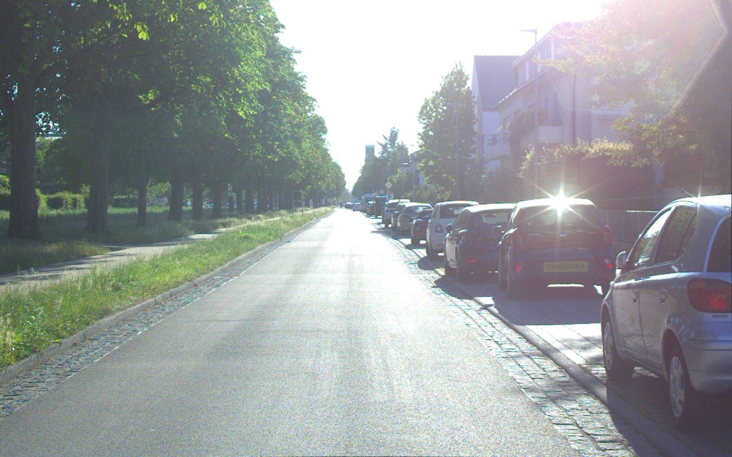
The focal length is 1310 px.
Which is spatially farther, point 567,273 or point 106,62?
point 106,62

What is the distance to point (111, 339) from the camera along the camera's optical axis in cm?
1409

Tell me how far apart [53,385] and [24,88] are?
83.7 ft

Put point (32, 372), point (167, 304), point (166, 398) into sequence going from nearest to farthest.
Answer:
point (166, 398), point (32, 372), point (167, 304)

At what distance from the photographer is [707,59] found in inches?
1038

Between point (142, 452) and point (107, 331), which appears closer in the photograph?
point (142, 452)

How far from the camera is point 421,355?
1238 cm

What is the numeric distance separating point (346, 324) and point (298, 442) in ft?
23.5

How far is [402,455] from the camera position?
7.70 meters

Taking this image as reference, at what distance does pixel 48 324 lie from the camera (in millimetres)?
13337

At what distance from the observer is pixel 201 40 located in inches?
1744

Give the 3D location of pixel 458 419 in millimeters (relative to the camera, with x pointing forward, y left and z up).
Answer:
(9129, -659, -1362)

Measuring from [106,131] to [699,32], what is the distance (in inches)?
1018

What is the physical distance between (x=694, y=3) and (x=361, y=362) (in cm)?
1253

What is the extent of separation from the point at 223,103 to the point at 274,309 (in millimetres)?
34711

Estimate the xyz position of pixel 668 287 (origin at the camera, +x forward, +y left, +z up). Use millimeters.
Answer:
(8854, -2064, -429)

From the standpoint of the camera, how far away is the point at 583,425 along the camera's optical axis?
29.1 ft

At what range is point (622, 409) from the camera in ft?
31.2

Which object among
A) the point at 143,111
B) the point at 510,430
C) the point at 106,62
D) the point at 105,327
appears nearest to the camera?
the point at 510,430

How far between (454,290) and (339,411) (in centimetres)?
1285

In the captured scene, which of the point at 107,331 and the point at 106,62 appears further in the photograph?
the point at 106,62

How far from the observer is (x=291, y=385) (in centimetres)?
1044

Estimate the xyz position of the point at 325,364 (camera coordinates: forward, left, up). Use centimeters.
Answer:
(1162, 34, -124)
